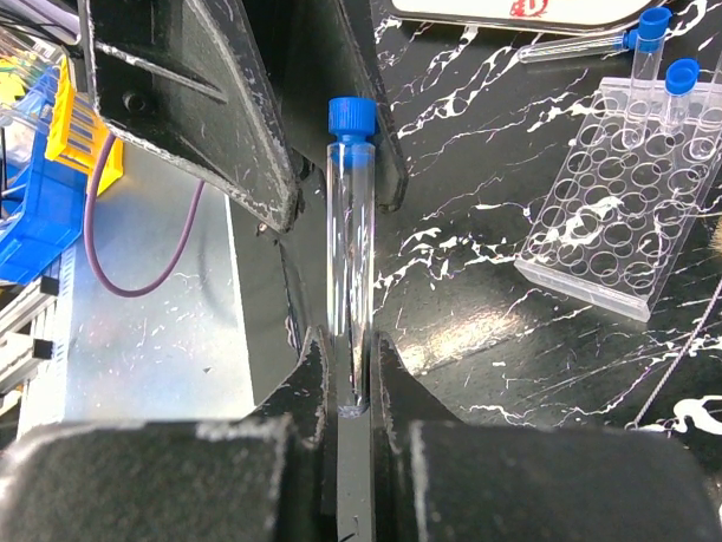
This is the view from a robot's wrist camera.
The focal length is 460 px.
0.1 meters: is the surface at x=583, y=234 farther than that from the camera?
Yes
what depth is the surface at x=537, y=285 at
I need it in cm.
About 30.7 centimeters from the camera.
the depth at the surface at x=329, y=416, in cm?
9.3 centimeters.
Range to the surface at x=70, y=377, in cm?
Its depth is about 61.3 centimeters.
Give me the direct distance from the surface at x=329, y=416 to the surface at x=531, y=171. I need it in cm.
About 29.3 centimeters.
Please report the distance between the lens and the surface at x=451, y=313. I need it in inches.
I'd estimate 13.2 inches.
